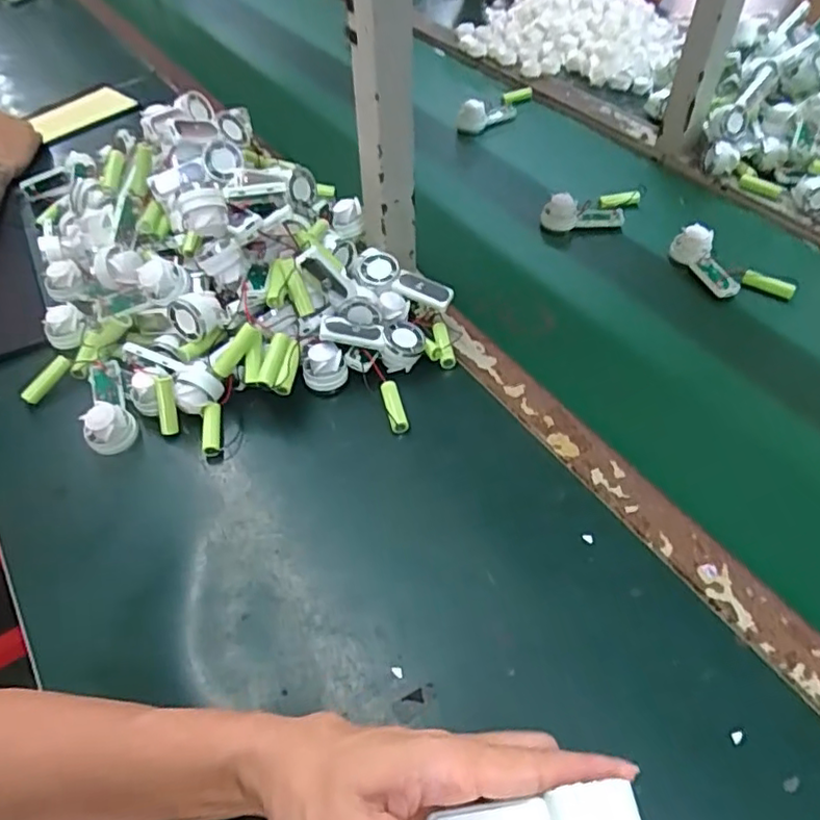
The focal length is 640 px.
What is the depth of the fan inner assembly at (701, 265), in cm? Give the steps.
Edge pixels: (675, 236), (739, 291)
Actual size ≈ 8.9 cm
Size in the image = √((739 − 675)² + (291 − 236)²) = 84 px
Depth = focal length × actual size / size in the image = 640 × 8.9 / 84 = 67.8 cm
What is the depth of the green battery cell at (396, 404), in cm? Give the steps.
Edge pixels: (385, 380), (402, 434)
Actual size ≈ 4.9 cm
Size in the image = √((402 − 385)² + (434 − 380)²) = 57 px
Depth = focal length × actual size / size in the image = 640 × 4.9 / 57 = 55.0 cm
